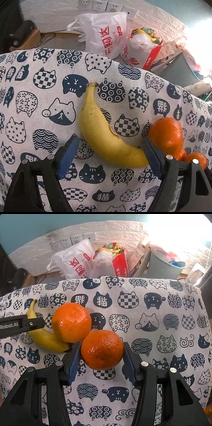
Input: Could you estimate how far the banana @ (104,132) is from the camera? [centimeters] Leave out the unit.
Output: 11.7
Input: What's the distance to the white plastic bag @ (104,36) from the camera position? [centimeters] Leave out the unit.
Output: 42.7
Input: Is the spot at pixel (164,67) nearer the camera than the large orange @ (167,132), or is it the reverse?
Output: large orange @ (167,132)
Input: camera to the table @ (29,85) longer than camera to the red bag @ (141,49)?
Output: no
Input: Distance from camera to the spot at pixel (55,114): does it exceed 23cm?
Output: no
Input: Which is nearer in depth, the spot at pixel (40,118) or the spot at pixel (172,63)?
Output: spot at pixel (40,118)
